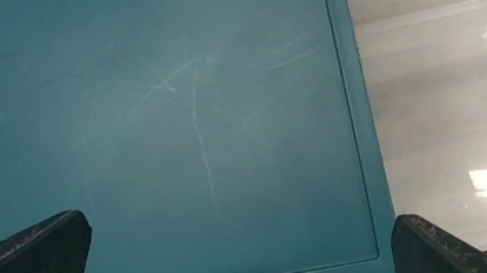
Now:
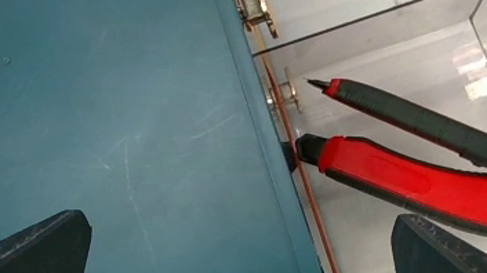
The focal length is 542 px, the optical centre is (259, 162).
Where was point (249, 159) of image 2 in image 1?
[328, 96]
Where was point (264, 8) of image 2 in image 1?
out of view
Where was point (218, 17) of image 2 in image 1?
out of view
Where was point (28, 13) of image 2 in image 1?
out of view
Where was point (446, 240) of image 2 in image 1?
on the gripper
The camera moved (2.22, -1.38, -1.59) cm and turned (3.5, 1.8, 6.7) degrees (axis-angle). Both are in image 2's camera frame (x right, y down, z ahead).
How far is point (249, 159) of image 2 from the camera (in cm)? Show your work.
Same point in image 1: (328, 96)
Lens distortion: small
Without the rotation = (328, 96) rotated by (-3.5, -1.8, -6.7) degrees = (304, 123)
Parallax in x = 304 − 249 = 55 px
Pixels from centre = 304 − 259 = 45 px
Depth = (focal length × move right − pixels from centre × move ahead) ÷ parallax = (542 × 2.22 − 45 × (-1.59)) ÷ 55 = (1203.24 − (-71.55)) ÷ 55 = 1274.79 ÷ 55 = 23.2 cm
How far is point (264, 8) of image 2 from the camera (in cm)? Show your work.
Same point in image 1: out of view, so can't triangulate
Estimated depth ≈ 26.9 cm
